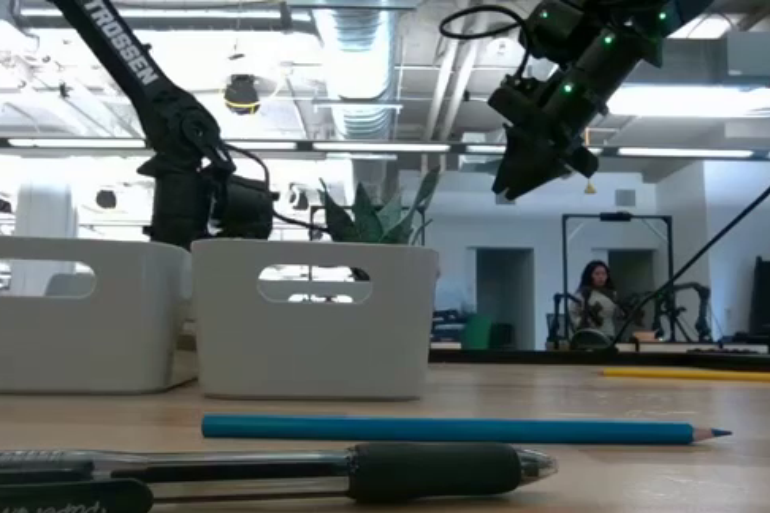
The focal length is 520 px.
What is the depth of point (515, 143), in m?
0.59
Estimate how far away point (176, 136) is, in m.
0.55
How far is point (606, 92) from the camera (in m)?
0.55
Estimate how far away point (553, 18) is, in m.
0.57
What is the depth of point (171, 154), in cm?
57.7
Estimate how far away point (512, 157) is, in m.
0.59
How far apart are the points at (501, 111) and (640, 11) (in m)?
0.17
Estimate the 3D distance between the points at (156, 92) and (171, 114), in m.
0.03
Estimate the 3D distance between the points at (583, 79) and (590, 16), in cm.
7.7
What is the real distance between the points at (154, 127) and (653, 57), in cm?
52.8
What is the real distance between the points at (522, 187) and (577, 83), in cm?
13.0
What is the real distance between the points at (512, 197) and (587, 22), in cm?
20.2
